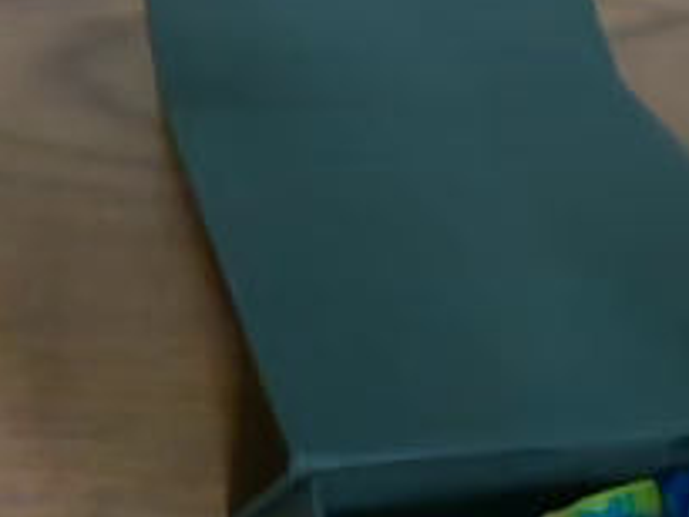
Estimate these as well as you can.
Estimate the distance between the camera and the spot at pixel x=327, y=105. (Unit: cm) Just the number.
43.7
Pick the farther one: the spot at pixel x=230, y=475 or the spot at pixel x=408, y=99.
spot at pixel x=408, y=99
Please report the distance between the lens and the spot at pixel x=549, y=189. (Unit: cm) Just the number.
42.4
